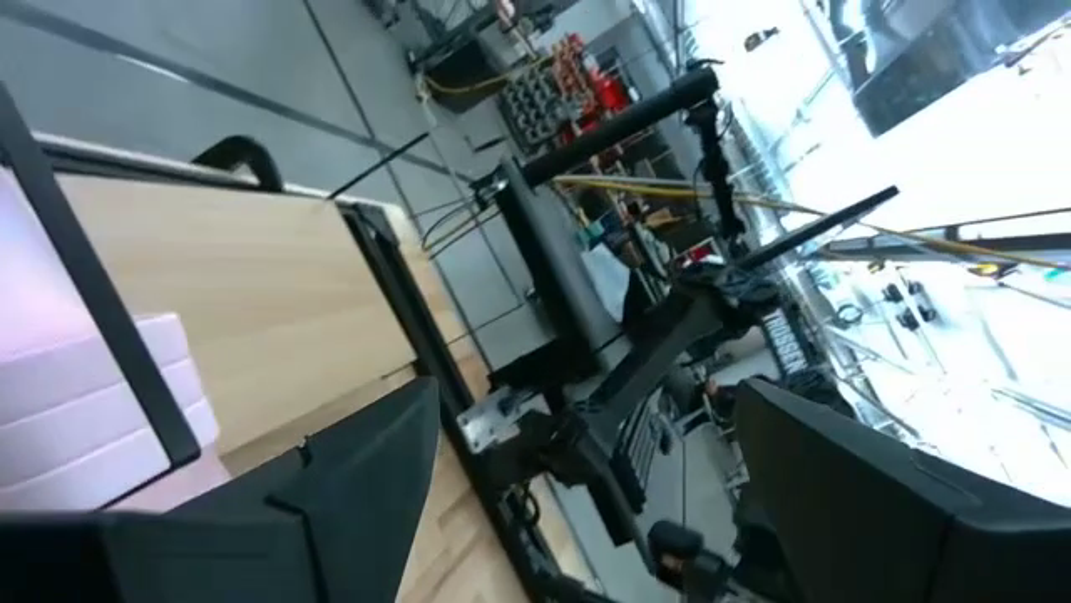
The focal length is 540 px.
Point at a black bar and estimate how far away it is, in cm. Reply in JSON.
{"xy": [690, 91], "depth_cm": 96.3}
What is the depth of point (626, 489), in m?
0.933
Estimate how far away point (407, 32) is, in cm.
424.7
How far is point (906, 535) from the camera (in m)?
0.063
